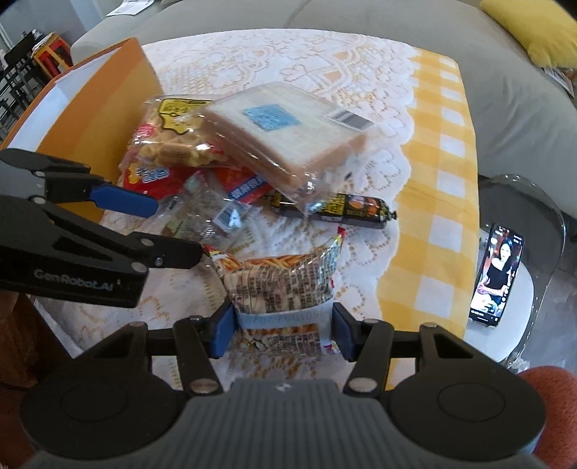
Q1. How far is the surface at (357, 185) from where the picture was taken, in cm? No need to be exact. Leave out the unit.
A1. 23

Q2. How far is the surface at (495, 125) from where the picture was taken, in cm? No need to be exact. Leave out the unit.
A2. 38

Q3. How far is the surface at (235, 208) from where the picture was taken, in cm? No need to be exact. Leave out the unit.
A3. 20

